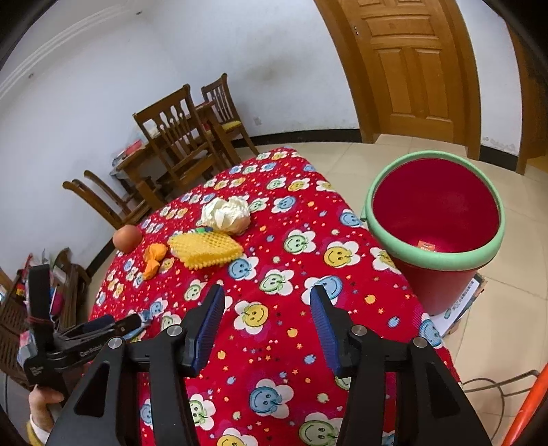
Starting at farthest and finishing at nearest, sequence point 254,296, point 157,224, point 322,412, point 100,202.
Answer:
point 100,202
point 157,224
point 254,296
point 322,412

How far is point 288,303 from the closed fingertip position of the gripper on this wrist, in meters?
0.074

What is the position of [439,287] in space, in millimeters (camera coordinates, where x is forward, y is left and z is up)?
(219, -238, -74)

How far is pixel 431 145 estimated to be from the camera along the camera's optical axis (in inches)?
45.20

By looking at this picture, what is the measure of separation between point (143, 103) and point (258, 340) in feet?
9.276

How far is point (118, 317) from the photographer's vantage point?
0.283 m

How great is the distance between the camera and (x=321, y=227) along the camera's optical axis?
0.247 metres

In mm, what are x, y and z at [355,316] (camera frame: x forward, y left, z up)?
(159, -73, -68)

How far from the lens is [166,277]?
1.000 feet

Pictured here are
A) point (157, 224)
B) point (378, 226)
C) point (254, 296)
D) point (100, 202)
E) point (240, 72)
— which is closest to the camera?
point (254, 296)

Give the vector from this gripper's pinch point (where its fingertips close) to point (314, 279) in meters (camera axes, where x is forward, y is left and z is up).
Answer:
(0.074, -0.044, -0.008)

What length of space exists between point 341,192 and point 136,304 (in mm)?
1171

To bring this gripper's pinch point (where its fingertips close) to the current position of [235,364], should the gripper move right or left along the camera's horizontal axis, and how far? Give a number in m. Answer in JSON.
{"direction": "left", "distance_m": 0.032}

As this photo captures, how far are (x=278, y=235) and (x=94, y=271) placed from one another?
2.787 m

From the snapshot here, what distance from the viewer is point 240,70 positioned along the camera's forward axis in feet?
5.292

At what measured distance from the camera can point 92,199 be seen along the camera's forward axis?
40.77 inches

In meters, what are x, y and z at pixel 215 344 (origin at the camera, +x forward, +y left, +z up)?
(0.191, 0.054, -0.111)

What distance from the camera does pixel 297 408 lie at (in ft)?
0.394

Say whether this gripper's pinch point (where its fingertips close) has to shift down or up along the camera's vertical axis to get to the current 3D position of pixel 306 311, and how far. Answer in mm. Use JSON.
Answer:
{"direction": "down", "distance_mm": 33}

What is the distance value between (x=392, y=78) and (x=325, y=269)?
171.4 centimetres

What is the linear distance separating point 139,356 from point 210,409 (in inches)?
5.27

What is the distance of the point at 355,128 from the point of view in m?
1.466

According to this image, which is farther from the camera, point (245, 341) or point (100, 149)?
point (100, 149)

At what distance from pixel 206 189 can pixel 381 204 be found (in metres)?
0.383

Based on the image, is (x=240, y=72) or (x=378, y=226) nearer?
(x=378, y=226)

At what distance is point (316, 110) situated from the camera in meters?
1.557

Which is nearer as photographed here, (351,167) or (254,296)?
(254,296)
